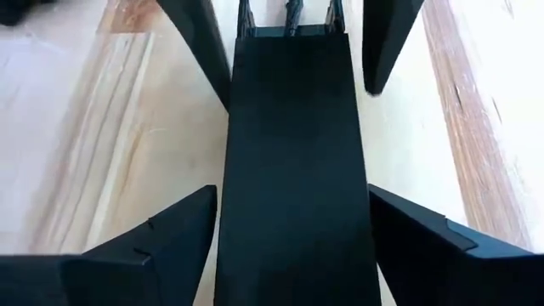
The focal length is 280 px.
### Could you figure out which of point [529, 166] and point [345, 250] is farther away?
Point [529, 166] lies farther out.

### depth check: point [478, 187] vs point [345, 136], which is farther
Point [478, 187] is the more distant one.

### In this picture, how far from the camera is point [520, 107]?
It's about 14.9 cm away.

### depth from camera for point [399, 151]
Somewhere near 14.4 cm.

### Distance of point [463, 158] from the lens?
Around 14.1 cm.

